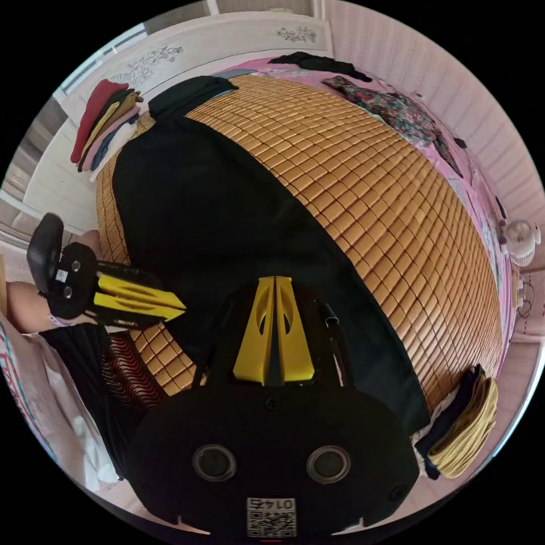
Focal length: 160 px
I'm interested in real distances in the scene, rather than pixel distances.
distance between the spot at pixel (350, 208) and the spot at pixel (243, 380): 27.5 cm.
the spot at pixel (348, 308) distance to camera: 20.1 cm.
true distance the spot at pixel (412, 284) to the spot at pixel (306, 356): 26.2 cm.
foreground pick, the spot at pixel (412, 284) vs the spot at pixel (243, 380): The spot at pixel (243, 380).
